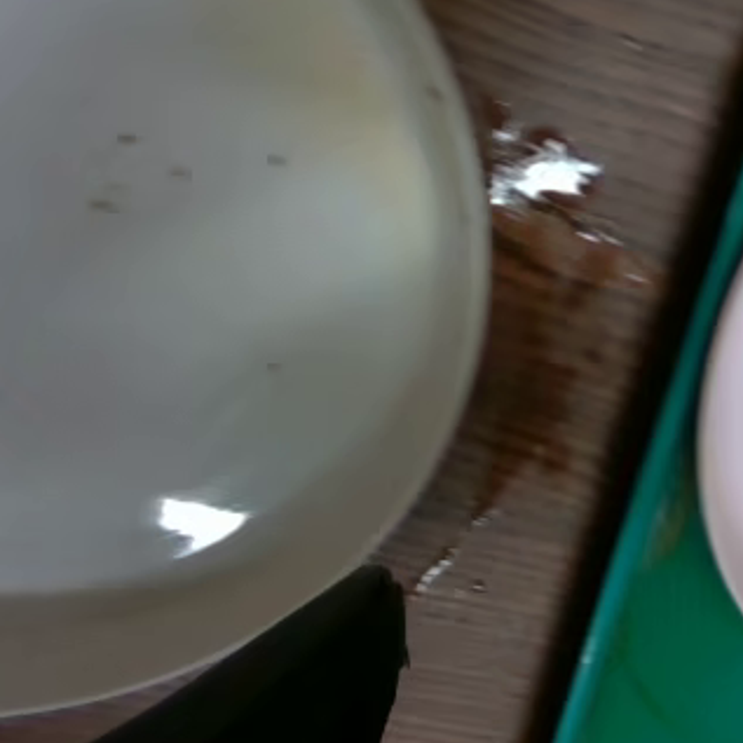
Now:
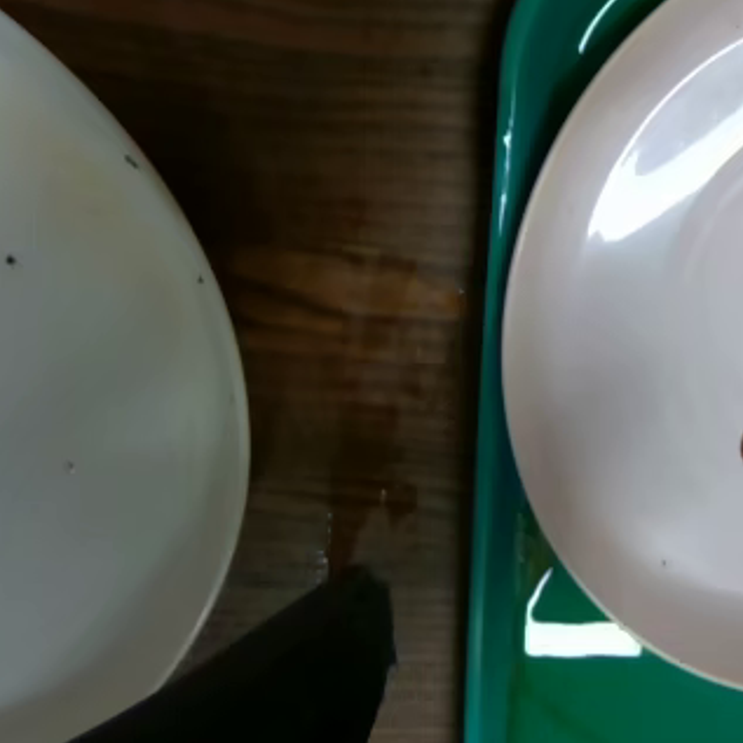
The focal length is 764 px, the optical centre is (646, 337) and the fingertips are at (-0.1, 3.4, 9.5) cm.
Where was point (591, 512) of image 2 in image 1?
[736, 502]
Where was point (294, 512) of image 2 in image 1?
[457, 450]
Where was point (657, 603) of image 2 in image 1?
out of view
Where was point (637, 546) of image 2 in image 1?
out of view
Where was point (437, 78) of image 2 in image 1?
[692, 74]
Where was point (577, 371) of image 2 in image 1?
out of view
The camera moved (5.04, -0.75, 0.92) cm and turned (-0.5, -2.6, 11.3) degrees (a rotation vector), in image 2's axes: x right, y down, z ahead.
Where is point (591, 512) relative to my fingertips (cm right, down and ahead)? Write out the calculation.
Same point in image 1: (736, 502)
Lens distortion: small
Without the rotation = (736, 502) rotated by (0.5, 2.6, -11.3) degrees = (801, 472)
Parallax in x = 801 − 591 = 210 px
Pixels from centre = 801 − 646 = 155 px
Depth = (focal length × move right − pixels from centre × move ahead) / parallax = (764 × 5.04 − 155 × 0.92) / 210 = (3850.56 − 142.6) / 210 = 3707.96 / 210 = 17.7 cm
Right of the camera = (x − centre x) × depth / focal length = (591 − 646) × 17.7 / 764 = -1.3 cm
Down from the camera = (y − centre y) × depth / focal length = (512 − 337) × 17.7 / 764 = 4.1 cm
Offset = (right, down, depth) − fingertips = (-1.3, 4.1, 17.7) − (-0.1, 3.4, 9.5) = (-1.2, 0.7, 8.2) cm
If I closed now, would that point be between the fingertips? no
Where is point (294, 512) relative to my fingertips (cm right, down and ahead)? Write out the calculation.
Same point in image 1: (457, 450)
Lens distortion: small
Without the rotation = (457, 450) rotated by (0.5, 2.6, -11.3) degrees = (518, 473)
Parallax in x = 518 − 294 = 224 px
Pixels from centre = 518 − 646 = -128 px
Depth = (focal length × move right − pixels from centre × move ahead) / parallax = (764 × 5.04 − (-128) × 0.92) / 224 = (3850.56 − (-117.76)) / 224 = 3968.32 / 224 = 17.7 cm
Right of the camera = (x − centre x) × depth / focal length = (294 − 646) × 17.7 / 764 = -8.2 cm
Down from the camera = (y − centre y) × depth / focal length = (512 − 337) × 17.7 / 764 = 4.1 cm
Offset = (right, down, depth) − fingertips = (-8.2, 4.1, 17.7) − (-0.1, 3.4, 9.5) = (-8.1, 0.7, 8.2) cm
If I closed now, would that point be between the fingertips? no
